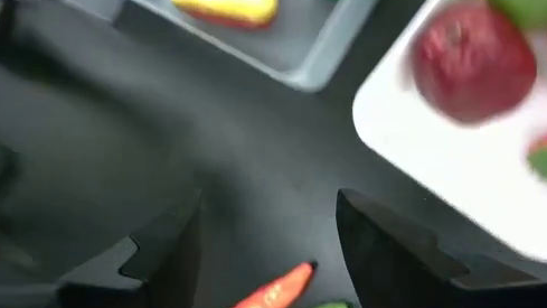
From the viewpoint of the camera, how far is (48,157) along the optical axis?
47.9 cm

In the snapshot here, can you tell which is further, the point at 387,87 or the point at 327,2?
the point at 327,2

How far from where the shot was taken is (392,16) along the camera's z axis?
0.315 m

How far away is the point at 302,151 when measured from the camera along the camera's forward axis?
334 mm

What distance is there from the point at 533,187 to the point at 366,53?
157 mm

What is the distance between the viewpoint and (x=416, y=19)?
0.226 metres

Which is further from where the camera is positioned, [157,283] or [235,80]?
[235,80]

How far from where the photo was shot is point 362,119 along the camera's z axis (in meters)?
0.233

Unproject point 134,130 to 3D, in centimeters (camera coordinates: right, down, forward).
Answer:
(-16.4, -2.8, 41.9)

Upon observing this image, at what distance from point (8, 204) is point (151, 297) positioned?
0.585 meters

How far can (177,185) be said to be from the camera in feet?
1.264

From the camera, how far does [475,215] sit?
20.6cm

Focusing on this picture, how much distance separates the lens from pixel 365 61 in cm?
32.0

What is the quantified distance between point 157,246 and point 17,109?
1.942 feet

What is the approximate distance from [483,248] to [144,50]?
0.392 m

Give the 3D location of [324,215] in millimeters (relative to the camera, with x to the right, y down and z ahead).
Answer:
(44, 53, 319)

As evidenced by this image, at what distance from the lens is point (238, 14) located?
11.94 inches

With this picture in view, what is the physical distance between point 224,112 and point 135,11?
0.636 ft

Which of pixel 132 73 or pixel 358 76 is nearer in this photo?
pixel 358 76

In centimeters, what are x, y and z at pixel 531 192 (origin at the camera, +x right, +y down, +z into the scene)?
(16.9, 2.5, 25.1)

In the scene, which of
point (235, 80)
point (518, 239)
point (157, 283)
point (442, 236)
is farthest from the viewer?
point (235, 80)

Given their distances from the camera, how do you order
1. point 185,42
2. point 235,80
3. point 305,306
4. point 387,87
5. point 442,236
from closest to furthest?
point 387,87, point 442,236, point 305,306, point 235,80, point 185,42

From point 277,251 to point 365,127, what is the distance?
154 millimetres
